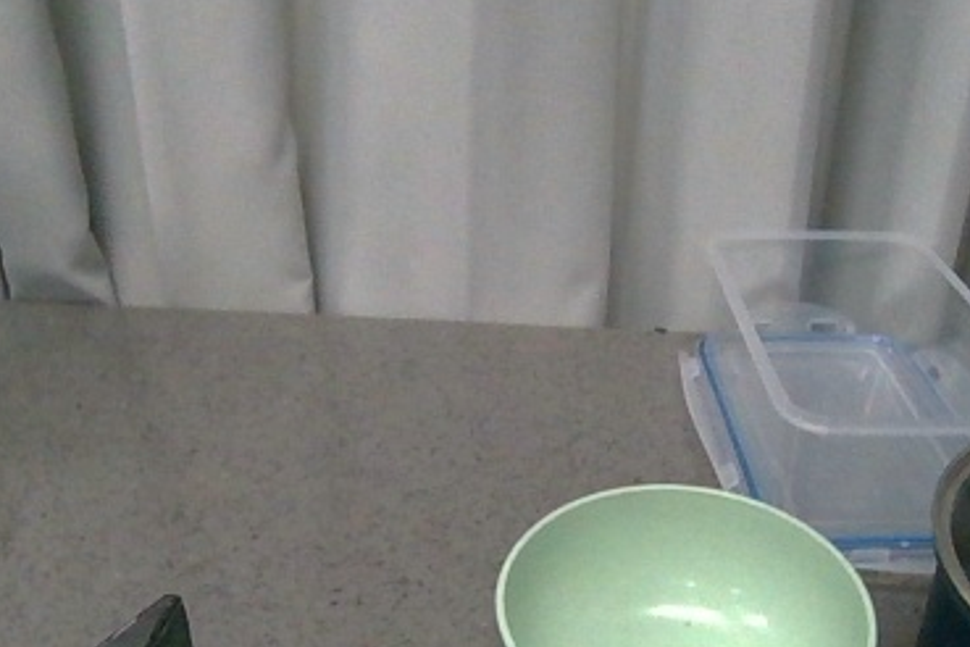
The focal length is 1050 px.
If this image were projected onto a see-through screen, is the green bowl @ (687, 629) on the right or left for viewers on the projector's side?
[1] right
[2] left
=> [1] right
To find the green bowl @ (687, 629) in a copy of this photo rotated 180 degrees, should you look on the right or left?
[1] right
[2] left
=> [2] left
